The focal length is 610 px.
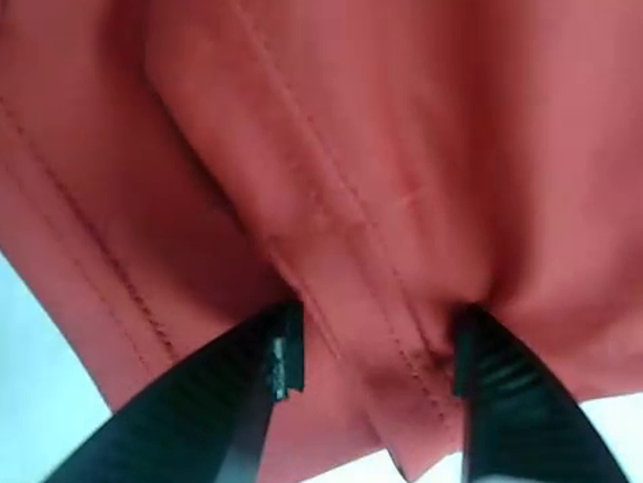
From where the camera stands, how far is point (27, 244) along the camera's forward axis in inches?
4.55

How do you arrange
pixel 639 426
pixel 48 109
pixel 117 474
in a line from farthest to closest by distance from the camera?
pixel 639 426 → pixel 48 109 → pixel 117 474

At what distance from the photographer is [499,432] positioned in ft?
0.297

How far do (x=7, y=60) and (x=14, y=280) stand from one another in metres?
0.041

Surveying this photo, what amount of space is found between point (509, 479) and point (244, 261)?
0.206 feet

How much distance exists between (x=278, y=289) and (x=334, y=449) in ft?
0.124

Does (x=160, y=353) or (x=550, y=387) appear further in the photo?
(x=160, y=353)

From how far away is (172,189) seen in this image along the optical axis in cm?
11.5

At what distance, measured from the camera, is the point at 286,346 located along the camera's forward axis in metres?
0.118

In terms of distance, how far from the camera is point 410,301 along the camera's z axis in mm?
121

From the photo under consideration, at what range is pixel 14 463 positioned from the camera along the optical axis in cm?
13.4

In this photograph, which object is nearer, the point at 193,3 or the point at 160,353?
the point at 193,3

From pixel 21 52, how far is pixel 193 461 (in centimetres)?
7.2

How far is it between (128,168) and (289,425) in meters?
0.062

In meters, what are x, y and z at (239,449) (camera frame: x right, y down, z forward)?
(-0.013, 0.033, 0.097)

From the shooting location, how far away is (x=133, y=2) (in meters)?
0.102

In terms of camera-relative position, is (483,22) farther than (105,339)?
No

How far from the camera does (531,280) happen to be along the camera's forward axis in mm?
118

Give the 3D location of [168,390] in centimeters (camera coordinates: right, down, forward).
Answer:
(-2.5, 2.5, 10.2)

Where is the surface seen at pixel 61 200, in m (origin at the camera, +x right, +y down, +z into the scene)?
(-0.047, -0.008, 0.113)

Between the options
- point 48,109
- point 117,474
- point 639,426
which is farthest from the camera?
point 639,426

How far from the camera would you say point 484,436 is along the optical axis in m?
0.090

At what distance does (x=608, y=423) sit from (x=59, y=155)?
0.122 meters
